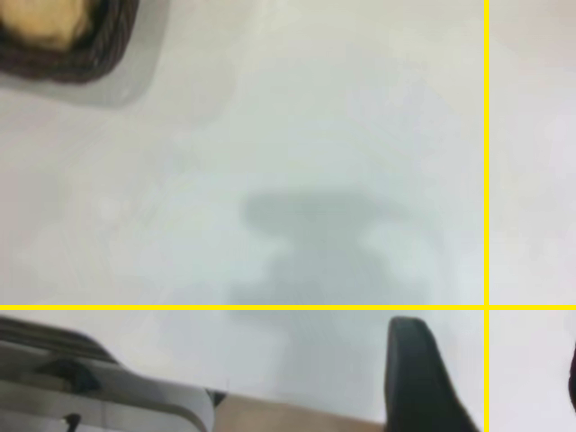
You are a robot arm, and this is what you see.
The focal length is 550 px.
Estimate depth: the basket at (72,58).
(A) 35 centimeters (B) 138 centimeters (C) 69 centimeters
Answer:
A
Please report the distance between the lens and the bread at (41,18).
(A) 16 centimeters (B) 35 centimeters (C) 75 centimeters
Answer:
B
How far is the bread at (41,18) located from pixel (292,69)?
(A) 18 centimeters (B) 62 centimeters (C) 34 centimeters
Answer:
A
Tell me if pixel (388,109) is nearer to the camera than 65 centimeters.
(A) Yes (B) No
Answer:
A
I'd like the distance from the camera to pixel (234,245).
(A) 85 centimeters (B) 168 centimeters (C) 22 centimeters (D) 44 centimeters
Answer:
D
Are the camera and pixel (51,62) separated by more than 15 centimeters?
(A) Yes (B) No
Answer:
A
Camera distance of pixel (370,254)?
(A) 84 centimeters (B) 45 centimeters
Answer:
B
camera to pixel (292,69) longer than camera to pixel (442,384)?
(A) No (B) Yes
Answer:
B
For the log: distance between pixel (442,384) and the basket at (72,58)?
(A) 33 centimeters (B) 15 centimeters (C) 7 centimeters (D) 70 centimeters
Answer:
A
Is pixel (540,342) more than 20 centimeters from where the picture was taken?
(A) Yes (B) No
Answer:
A
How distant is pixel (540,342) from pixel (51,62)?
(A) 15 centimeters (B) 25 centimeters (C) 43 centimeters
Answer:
C
